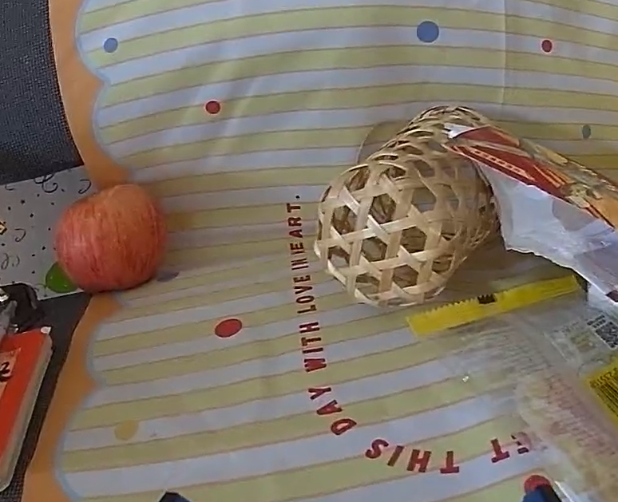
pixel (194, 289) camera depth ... 297 mm
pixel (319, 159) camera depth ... 329 mm
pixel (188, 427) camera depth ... 198 mm
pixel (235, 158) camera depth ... 329 mm
